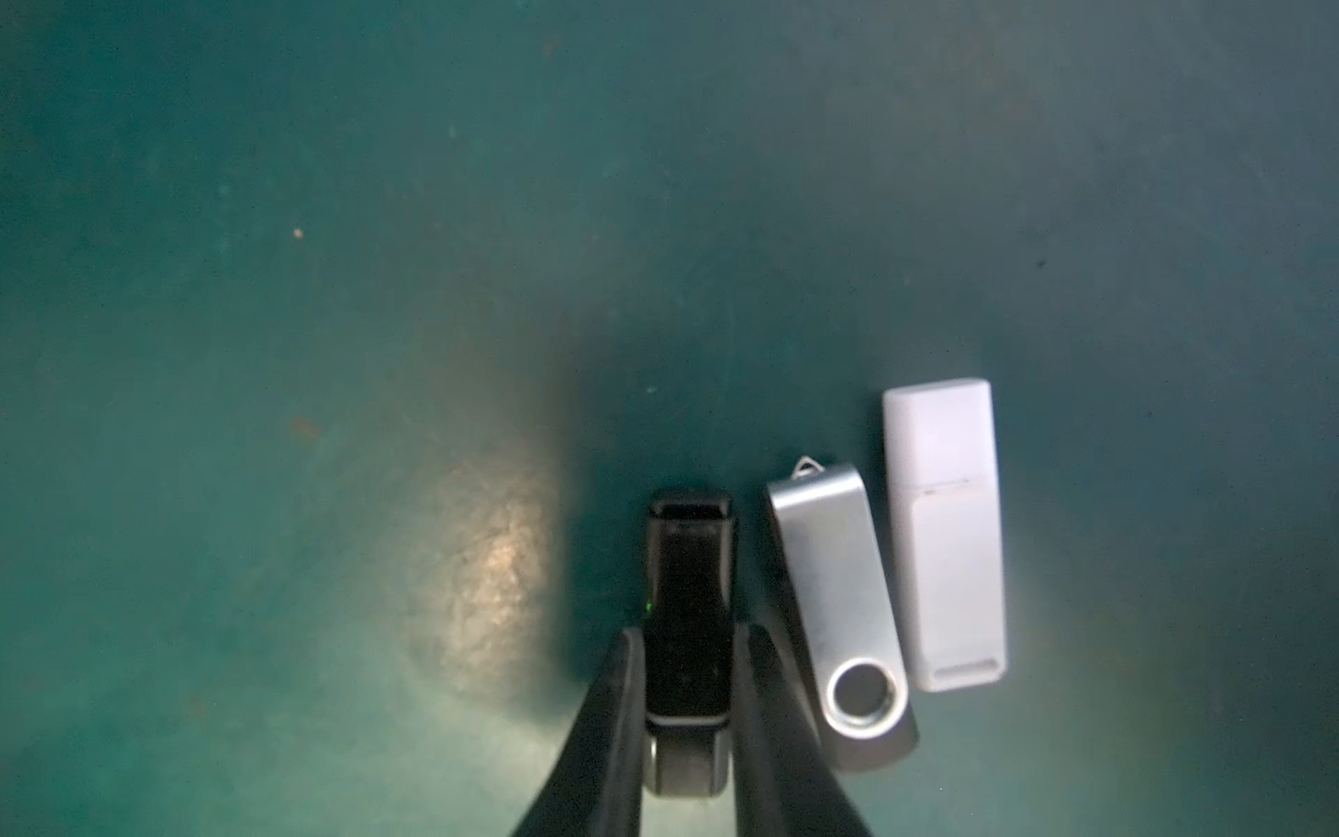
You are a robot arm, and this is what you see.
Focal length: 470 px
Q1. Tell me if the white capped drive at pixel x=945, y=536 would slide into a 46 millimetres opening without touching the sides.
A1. yes

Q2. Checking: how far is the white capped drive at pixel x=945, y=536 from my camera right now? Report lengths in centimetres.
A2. Roughly 8.8 centimetres.

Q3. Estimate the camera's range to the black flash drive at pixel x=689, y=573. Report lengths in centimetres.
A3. 8.4 centimetres from the camera.

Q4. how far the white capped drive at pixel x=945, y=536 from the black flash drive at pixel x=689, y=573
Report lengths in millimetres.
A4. Roughly 49 millimetres in a straight line.

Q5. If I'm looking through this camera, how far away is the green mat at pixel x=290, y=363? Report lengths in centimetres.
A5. Close to 8.6 centimetres.

